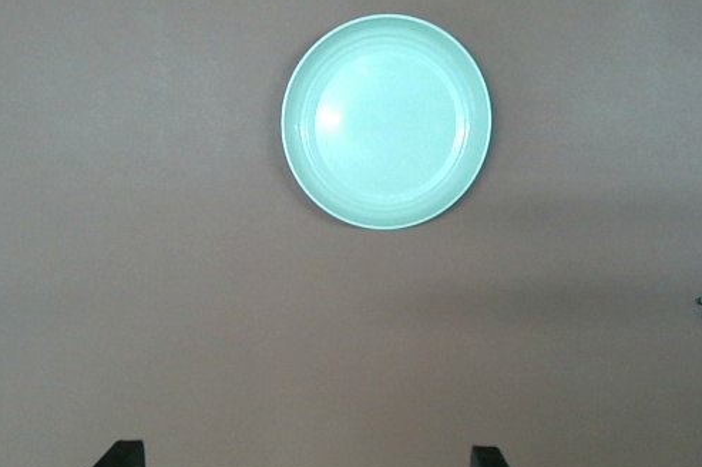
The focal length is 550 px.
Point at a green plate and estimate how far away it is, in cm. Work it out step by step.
Pixel: (388, 101)
Edges: (386, 14), (386, 228)
Span in the image = 228 − 14 = 214 px
Actual span ≈ 19.8 cm
Depth = focal length × actual span / span in the image = 550 × 19.8 / 214 = 50.9 cm
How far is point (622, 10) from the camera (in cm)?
51.8
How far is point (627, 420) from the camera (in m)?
0.60
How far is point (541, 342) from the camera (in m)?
0.59
